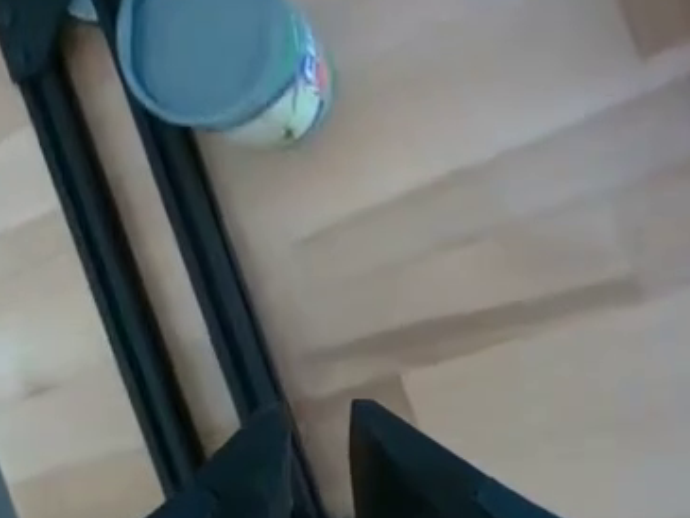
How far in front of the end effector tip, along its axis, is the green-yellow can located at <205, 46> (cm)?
14.4cm
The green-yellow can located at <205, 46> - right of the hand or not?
no
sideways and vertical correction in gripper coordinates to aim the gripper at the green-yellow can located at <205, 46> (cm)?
left: 3.0cm, up: 7.4cm
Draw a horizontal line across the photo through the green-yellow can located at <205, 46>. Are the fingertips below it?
yes
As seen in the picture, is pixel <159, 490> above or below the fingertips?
below
